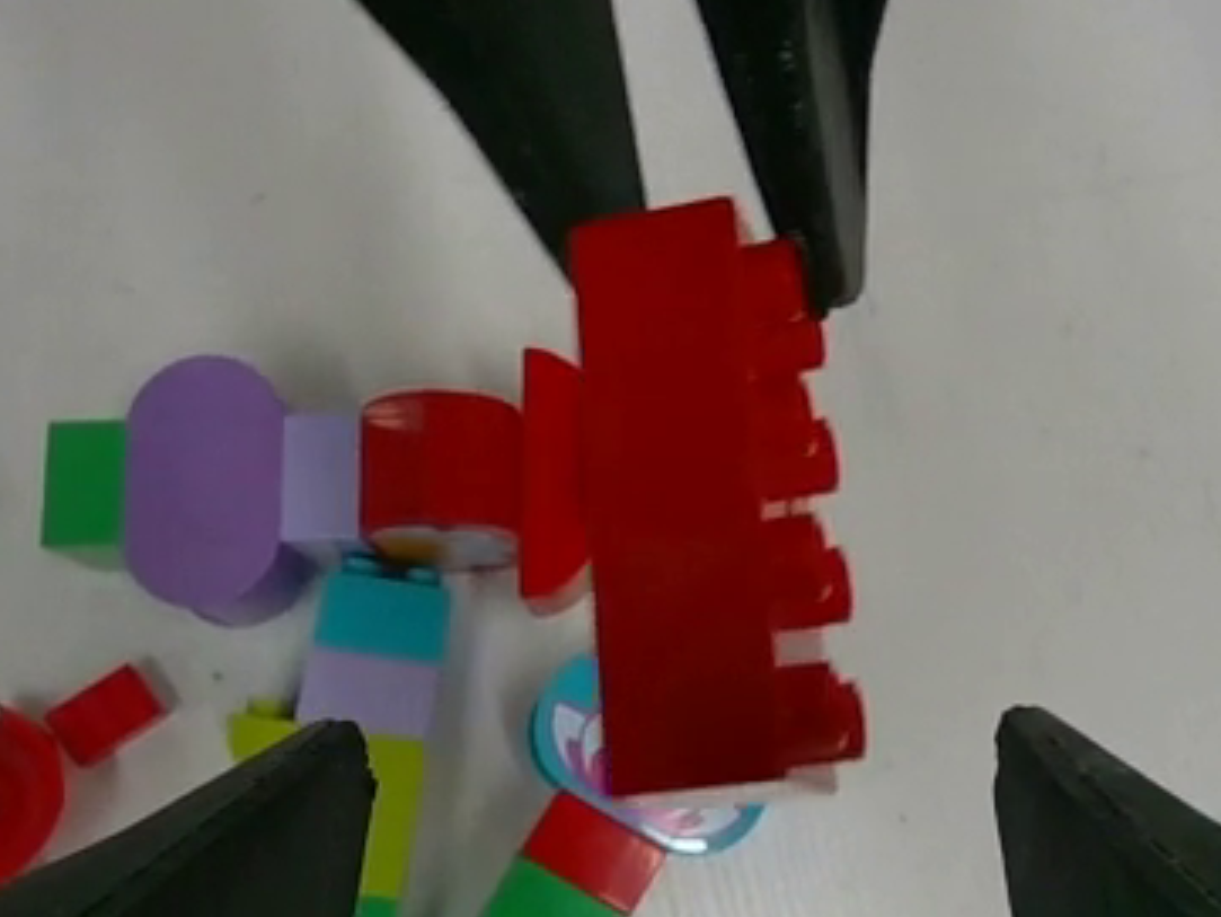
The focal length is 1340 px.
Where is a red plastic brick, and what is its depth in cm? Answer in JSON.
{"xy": [116, 708], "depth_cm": 33.6}
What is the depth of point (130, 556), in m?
0.32
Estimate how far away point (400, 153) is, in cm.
38.7
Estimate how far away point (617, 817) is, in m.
0.33
